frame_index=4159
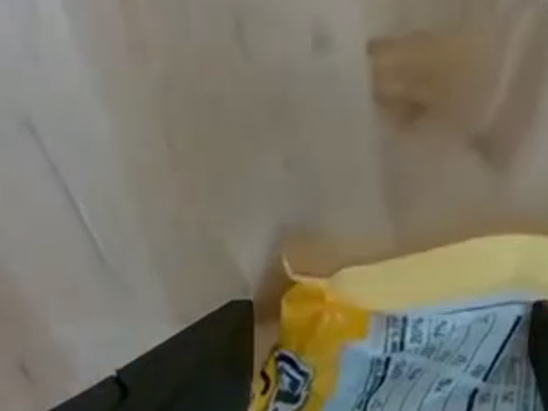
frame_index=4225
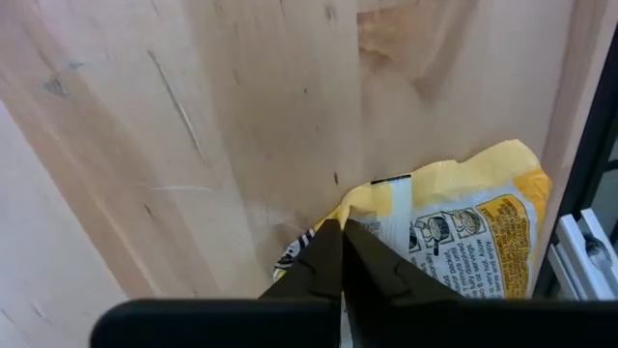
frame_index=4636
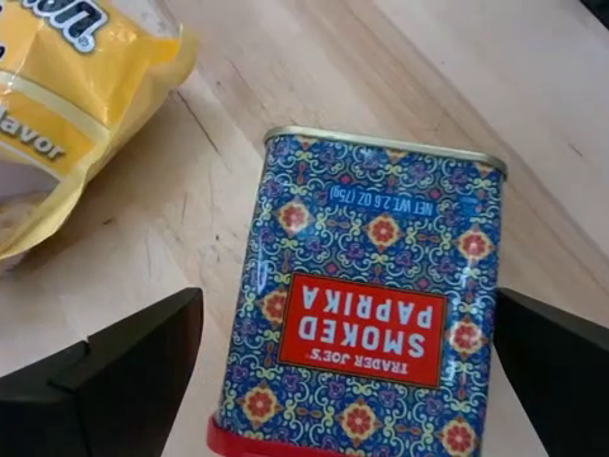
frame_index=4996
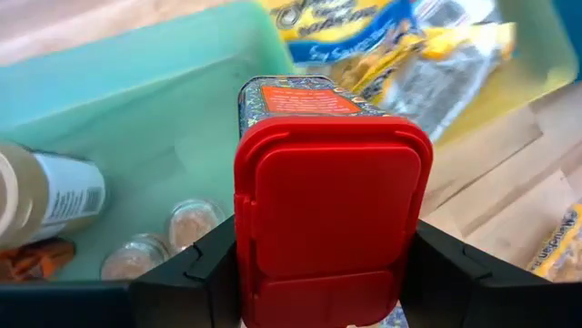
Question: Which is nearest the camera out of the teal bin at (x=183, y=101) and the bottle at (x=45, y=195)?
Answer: the bottle

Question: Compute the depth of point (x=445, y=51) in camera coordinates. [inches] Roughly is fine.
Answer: around 7 in

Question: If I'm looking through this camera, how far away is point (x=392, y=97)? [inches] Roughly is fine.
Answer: around 8 in

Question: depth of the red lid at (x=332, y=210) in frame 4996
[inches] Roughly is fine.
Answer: around 3 in

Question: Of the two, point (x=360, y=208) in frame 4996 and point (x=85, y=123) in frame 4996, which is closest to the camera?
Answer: point (x=360, y=208) in frame 4996

